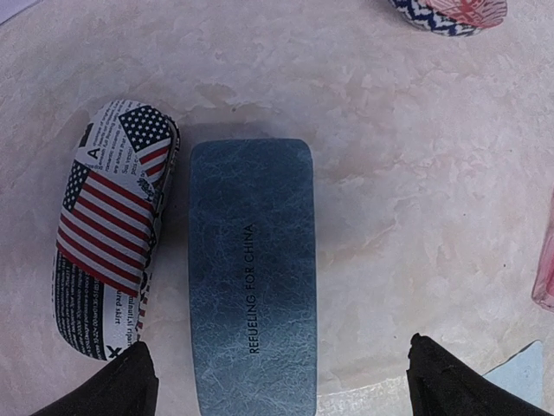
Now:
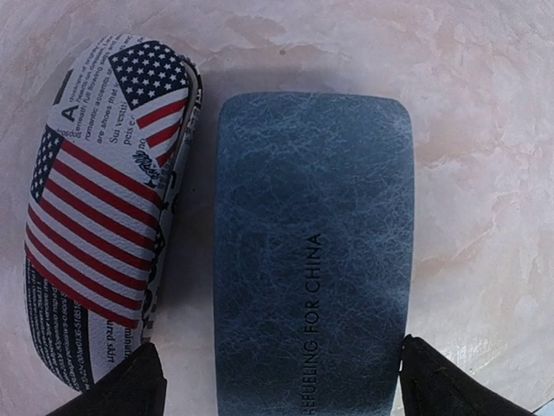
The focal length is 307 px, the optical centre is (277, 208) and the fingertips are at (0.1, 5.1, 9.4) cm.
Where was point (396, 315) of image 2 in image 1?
[307, 277]
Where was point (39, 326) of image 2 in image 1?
[64, 301]
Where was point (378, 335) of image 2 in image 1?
[296, 291]
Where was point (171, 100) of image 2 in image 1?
[160, 146]
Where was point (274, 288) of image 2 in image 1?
[225, 259]
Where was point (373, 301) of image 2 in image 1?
[289, 267]
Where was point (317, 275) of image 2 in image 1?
[251, 250]
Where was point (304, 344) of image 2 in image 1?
[246, 297]
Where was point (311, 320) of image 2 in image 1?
[249, 280]
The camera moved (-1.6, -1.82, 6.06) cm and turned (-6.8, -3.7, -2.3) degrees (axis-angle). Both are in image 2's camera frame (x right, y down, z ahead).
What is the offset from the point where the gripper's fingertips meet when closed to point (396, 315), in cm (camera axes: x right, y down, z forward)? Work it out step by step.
Same point in image 1: (307, 277)
Lens distortion: too large to triangulate
Estimated depth ≈ 9.2 cm
Right of the camera ≈ 3.9 cm
Down from the camera ≈ 3.6 cm
From the fingertips = (right, down, depth) - fingertips = (3.9, 3.6, 9.2) - (0.1, 5.1, 9.4) = (3.8, -1.5, -0.2) cm
Between the fingers? maybe
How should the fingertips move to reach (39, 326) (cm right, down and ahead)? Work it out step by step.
Same point in image 1: (64, 301)
Lens distortion: too large to triangulate
Estimated depth ≈ 9.5 cm
Right of the camera ≈ -10.0 cm
Down from the camera ≈ 5.0 cm
From the fingertips = (right, down, depth) - fingertips = (-10.0, 5.0, 9.5) - (0.1, 5.1, 9.4) = (-10.1, -0.1, 0.1) cm
Between the fingers? no
